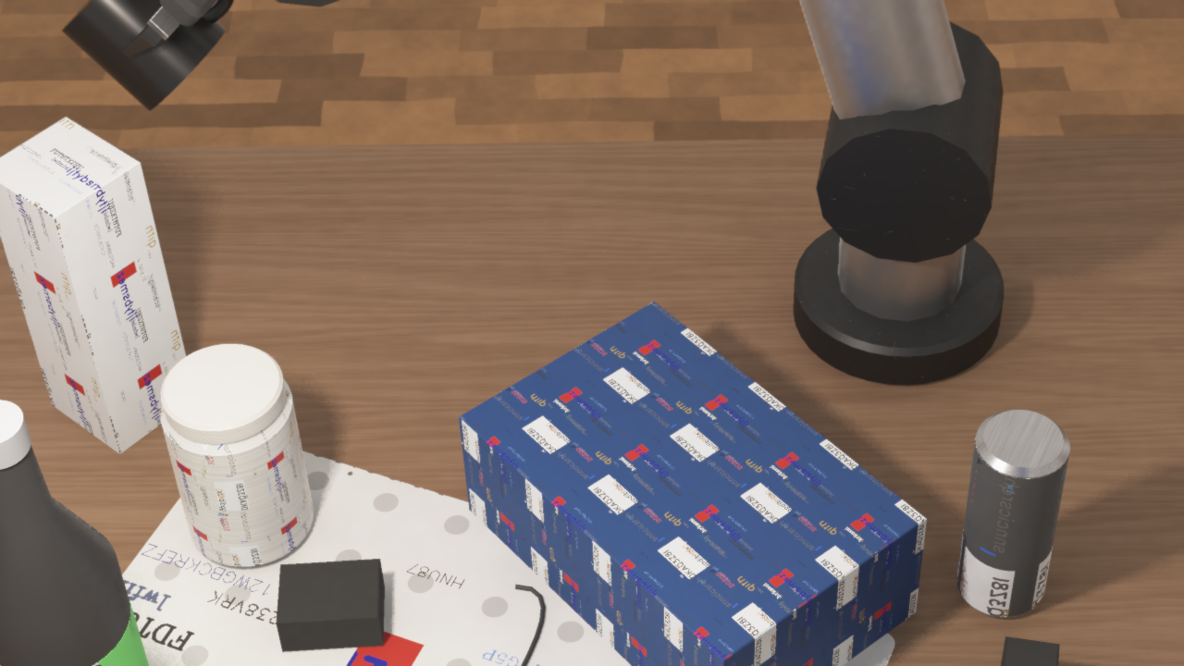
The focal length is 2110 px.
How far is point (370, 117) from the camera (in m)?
2.987
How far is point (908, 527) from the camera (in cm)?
121.6
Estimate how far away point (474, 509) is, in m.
1.346
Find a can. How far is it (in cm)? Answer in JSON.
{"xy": [1012, 511], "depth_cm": 120.7}
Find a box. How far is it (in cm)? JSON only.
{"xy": [689, 506], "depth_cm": 123.4}
